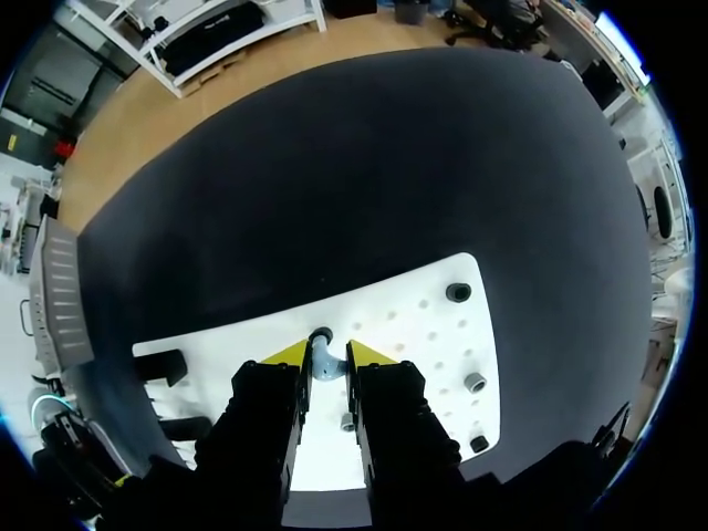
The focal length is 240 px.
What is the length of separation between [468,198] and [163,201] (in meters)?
0.25

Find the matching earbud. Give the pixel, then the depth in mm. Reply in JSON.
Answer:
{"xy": [324, 364], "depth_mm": 93}

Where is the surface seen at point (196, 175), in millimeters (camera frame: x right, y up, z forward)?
(-119, 70, 162)

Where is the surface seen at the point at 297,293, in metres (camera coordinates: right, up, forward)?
(-0.026, -0.022, 0.142)

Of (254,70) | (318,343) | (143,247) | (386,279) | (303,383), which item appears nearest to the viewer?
(303,383)

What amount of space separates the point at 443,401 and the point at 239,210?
0.617ft

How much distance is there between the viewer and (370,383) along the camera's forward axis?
7.6 cm

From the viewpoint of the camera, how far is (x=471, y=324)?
0.399 ft

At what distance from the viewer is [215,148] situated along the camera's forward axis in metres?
0.16

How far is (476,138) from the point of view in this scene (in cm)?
13.6

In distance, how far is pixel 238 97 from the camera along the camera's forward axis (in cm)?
105.5

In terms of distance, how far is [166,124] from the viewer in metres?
1.12

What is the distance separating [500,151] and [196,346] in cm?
27.2

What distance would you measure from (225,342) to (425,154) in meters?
0.19

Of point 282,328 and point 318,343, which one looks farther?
point 282,328

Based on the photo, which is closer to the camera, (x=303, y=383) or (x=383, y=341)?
(x=303, y=383)

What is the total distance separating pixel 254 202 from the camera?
151 mm

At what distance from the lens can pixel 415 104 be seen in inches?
5.67
